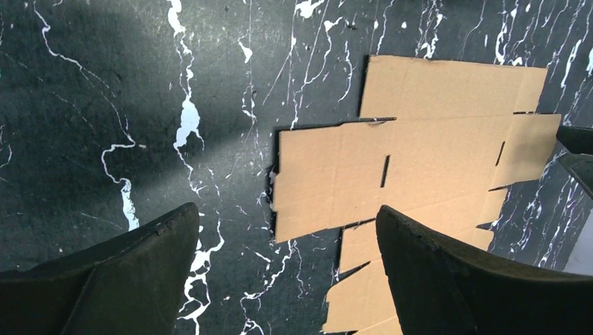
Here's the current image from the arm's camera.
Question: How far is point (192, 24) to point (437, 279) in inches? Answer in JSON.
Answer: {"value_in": 6.3}

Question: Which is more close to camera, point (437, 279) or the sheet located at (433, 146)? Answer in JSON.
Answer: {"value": "point (437, 279)"}

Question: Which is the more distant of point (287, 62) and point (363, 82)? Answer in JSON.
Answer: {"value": "point (363, 82)"}

